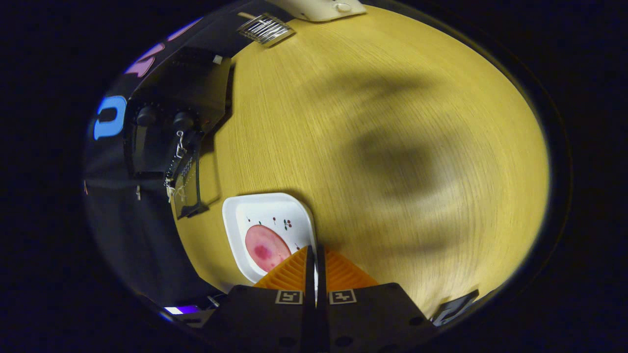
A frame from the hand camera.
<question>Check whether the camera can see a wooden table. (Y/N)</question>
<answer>Y</answer>
